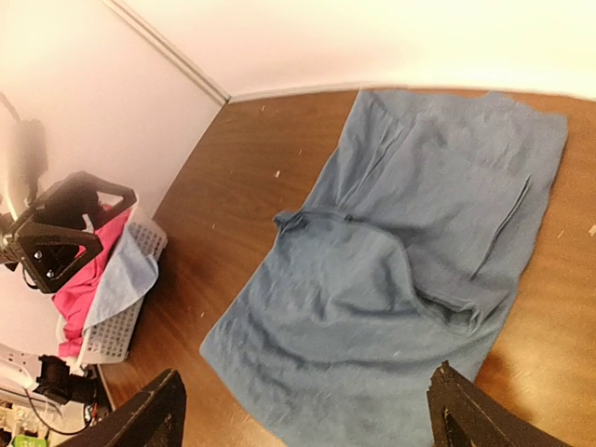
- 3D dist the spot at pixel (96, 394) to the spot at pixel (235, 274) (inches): 17.8
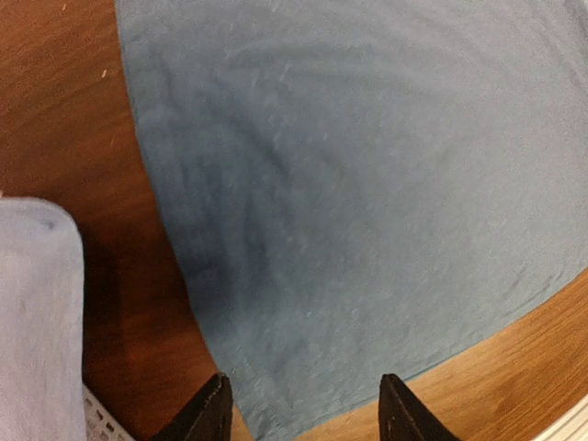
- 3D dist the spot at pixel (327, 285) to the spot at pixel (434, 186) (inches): 3.7
